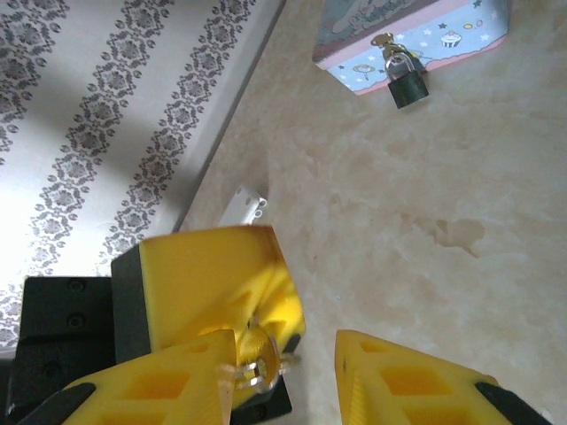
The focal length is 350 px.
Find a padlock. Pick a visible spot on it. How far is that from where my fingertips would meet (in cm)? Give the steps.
Where the fingertips would meet: at (286, 347), depth ≈ 9.3 cm
Padlock: at (408, 88), depth ≈ 33.6 cm
Forward = object depth − fingertip depth = 33.6 − 9.3 = 24.3 cm
Right of the fingertips ≈ 12.1 cm
Down from the fingertips ≈ -15.9 cm
Distance = √(forward² + right² + down²) = √(24.3² + 12.1² + (-15.9)²) = 31.5 cm
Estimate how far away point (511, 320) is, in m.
0.231
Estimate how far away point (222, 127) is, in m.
0.734
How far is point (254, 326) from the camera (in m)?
0.102
